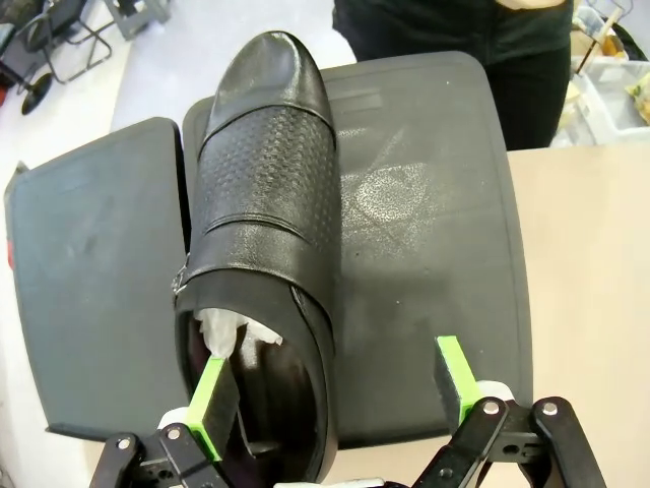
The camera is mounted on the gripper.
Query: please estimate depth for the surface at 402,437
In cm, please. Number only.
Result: 22.2
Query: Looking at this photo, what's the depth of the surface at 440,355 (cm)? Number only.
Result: 12.6
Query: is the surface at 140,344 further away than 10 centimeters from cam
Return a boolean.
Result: True
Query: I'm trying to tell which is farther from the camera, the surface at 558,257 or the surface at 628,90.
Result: surface at 628,90
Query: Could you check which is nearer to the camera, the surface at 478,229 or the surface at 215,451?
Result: surface at 215,451
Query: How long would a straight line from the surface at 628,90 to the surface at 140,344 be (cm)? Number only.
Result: 196.4
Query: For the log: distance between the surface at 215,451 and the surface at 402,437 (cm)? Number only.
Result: 16.1
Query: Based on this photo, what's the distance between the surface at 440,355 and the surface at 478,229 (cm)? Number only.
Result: 11.9
